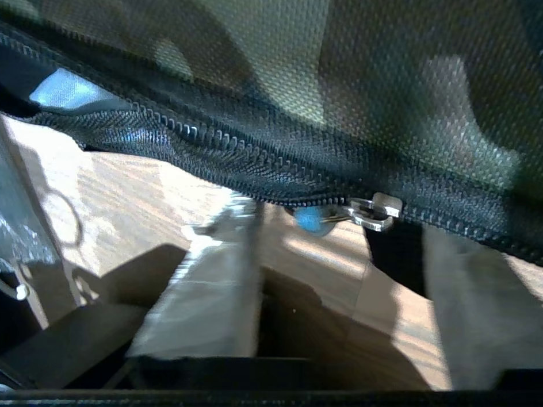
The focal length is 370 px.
the point at (62,215) vs the point at (187,194) depth delta (cm) = 14.5
camera range to the point at (359,357) (cm) = 34.7
3D distance between the point at (371,331) and the point at (271,272) (cm) = 10.5
depth at the point at (371,331) (cm) = 32.3
the point at (331,381) depth value (cm) = 38.7
sensor-to-point at (271,272) distance (cm) = 35.2
depth to the point at (354,358) (cm) = 35.1
